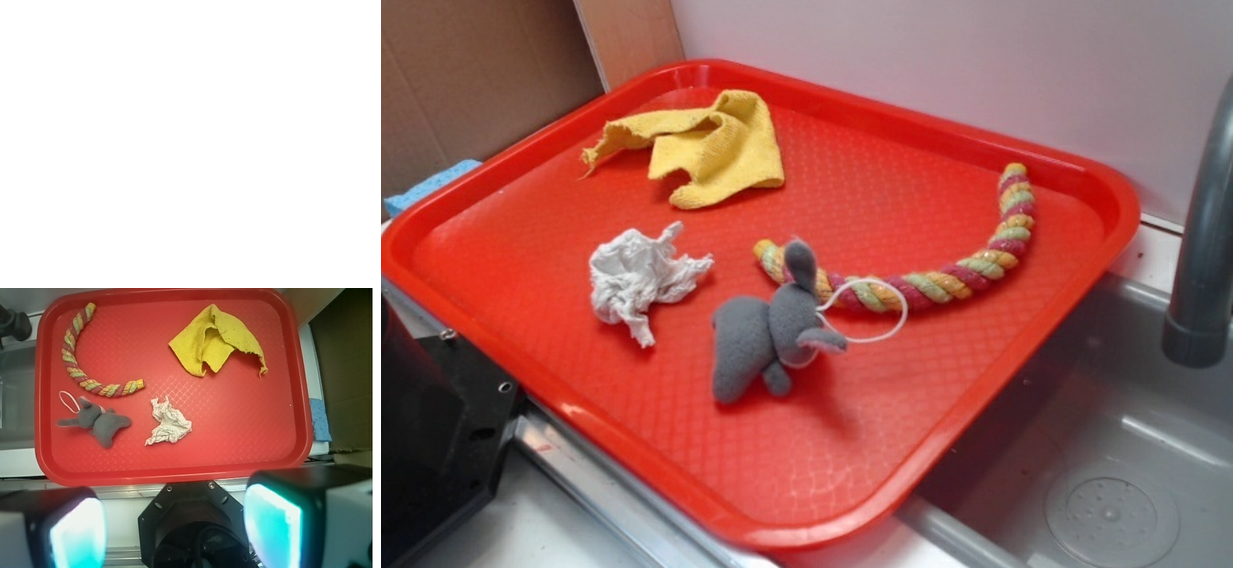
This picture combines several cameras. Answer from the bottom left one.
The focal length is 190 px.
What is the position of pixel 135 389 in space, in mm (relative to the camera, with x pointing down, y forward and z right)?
(-59, 274, -60)

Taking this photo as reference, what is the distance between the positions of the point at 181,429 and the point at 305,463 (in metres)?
0.202

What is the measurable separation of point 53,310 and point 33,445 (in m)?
0.217

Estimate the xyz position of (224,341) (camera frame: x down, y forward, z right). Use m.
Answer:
(-0.127, 0.271, 0.068)

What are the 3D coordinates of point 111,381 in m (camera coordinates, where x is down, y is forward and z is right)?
(-0.074, 0.287, -0.098)

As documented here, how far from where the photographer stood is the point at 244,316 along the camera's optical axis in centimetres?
30.0

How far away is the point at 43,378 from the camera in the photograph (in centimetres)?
27.9

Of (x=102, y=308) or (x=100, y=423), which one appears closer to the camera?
(x=100, y=423)

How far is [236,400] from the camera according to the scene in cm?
28.8

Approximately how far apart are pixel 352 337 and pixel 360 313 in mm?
34

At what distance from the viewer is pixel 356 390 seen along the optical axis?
9.42 inches

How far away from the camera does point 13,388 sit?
304mm

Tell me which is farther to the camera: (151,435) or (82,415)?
(151,435)

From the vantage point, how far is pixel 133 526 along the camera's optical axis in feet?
0.922

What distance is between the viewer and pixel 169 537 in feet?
0.671

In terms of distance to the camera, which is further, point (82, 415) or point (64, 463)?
point (64, 463)

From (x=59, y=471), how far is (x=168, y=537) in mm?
186

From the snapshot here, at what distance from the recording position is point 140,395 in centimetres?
28.5

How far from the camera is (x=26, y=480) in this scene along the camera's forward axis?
0.929ft

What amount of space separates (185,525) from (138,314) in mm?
310

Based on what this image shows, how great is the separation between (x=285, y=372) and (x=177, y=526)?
274 millimetres
